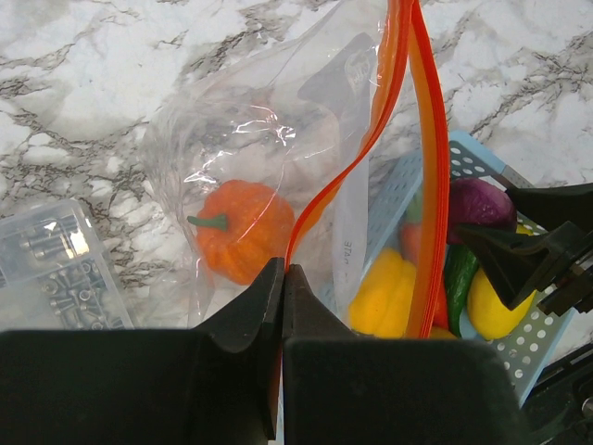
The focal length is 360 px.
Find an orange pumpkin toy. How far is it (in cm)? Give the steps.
Pixel: (246, 222)
Endpoints: (205, 259), (280, 196)
Apparent size = √((280 - 205)² + (259 - 196)²) = 98 px
Physical size ≈ 7.9 cm
Distance = focal length × physical size / apparent size = 360 × 7.9 / 98 = 29.0 cm
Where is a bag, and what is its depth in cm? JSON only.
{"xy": [256, 159], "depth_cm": 34.8}
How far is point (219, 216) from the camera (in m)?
0.292
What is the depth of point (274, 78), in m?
0.347
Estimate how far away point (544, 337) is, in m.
0.347
